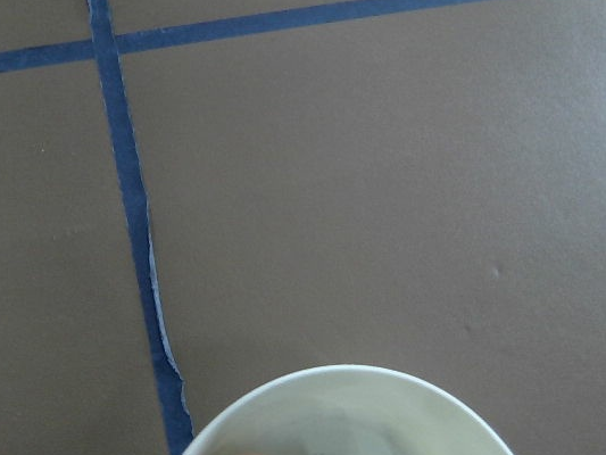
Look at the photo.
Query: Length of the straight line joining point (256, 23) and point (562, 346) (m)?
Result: ~0.195 m
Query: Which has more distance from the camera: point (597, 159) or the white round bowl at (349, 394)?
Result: point (597, 159)
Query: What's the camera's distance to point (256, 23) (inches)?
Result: ~9.8 in
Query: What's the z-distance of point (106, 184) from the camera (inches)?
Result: ~8.5 in
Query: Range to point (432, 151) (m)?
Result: ~0.241 m
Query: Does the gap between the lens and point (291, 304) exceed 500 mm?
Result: no
